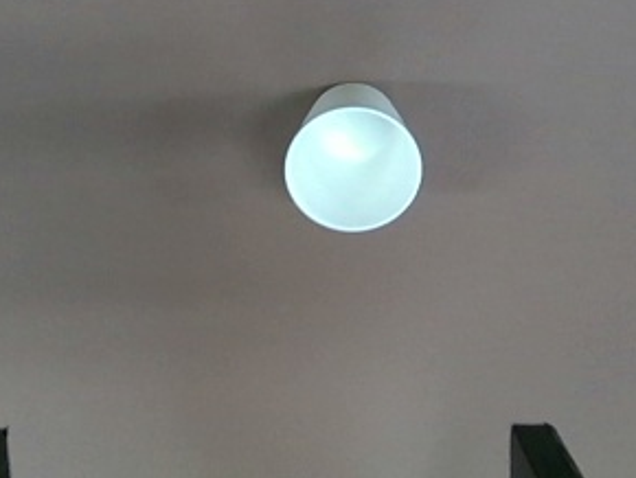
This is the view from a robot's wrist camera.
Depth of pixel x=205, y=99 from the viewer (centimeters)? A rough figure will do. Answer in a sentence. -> From where the picture was taken, pixel x=205, y=99 is about 55cm away.
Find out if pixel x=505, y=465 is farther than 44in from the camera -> Nope.
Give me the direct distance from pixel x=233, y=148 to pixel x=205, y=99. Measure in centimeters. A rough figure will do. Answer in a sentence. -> Going straight from pixel x=233, y=148 to pixel x=205, y=99 covers 4cm.
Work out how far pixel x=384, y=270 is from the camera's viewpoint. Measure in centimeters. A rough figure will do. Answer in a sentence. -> The camera is separated from pixel x=384, y=270 by 60cm.
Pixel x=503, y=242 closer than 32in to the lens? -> Yep.
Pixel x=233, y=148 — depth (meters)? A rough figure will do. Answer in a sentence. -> In this image, the depth of pixel x=233, y=148 is roughly 0.56m.
